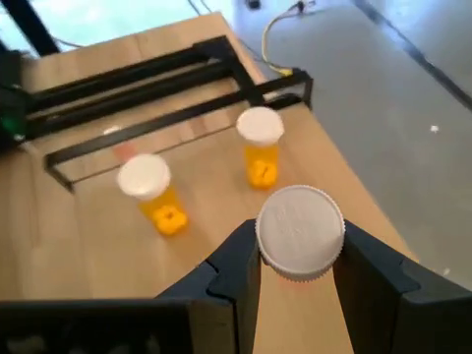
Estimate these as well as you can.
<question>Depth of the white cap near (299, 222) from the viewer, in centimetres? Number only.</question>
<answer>9.0</answer>
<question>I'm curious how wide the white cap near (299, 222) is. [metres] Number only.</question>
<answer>0.025</answer>
